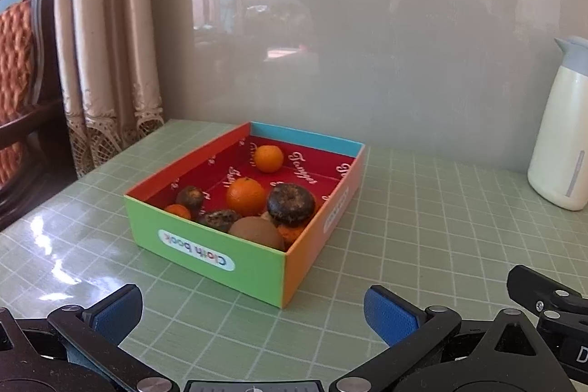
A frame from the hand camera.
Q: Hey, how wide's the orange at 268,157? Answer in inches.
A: 1.6 inches
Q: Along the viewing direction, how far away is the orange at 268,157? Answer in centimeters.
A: 45.0 centimeters
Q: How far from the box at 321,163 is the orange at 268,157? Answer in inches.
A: 2.9 inches
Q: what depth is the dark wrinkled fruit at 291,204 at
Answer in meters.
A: 0.310 meters
